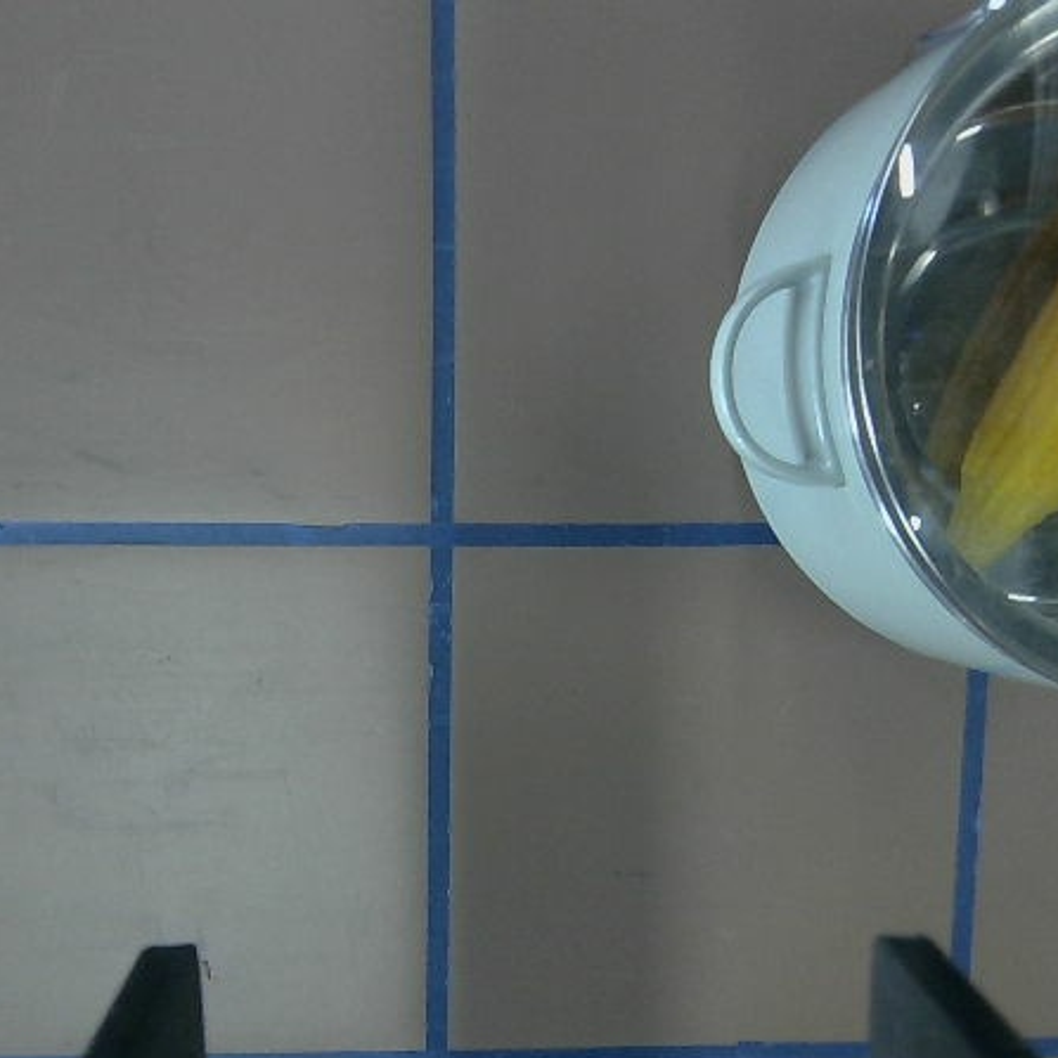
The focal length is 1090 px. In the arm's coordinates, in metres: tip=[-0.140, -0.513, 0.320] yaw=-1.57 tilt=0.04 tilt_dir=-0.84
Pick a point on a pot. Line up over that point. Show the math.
Pot: pixel (985, 159)
Going straight down, the gripper lands at: (449, 646)
Gap right in the picture ≈ 0.201 m
Gap up in the picture ≈ 0.191 m
Picture right, in the arm's axes = (cos(yaw), sin(yaw)) = (cos(-1.57), sin(-1.57)) = (0.001, -1.000)
Picture up, in the arm's axes = (-sin(yaw), cos(yaw)) = (1.000, 0.001)
Move = gap right × picture right + gap up × picture up = 0.201 × (0.001, -1.000) + 0.191 × (1.000, 0.001) = (0.191, -0.201) m
Target = tip + move = (-0.140, -0.513) + (0.191, -0.201) = (0.051, -0.714) m
Distance to move = √(0.191² + (-0.201)²) = 0.277 m
Lined up already (within 0.02 m)? 0.277 ≥ 0.02, so no
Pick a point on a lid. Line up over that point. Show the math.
Lid: pixel (1021, 266)
Going straight down, the gripper lands at: (449, 646)
Gap right in the picture ≈ 0.224 m
Gap up in the picture ≈ 0.155 m
Picture right, in the arm's axes = (cos(yaw), sin(yaw)) = (cos(-1.57), sin(-1.57)) = (0.001, -1.000)
Picture up, in the arm's axes = (-sin(yaw), cos(yaw)) = (1.000, 0.001)
Move = gap right × picture right + gap up × picture up = 0.224 × (0.001, -1.000) + 0.155 × (1.000, 0.001) = (0.155, -0.224) m
Target = tip + move = (-0.140, -0.513) + (0.155, -0.224) = (0.015, -0.737) m
Distance to move = √(0.155² + (-0.224)²) = 0.272 m
Lined up already (within 0.02 m)? 0.272 ≥ 0.02, so no
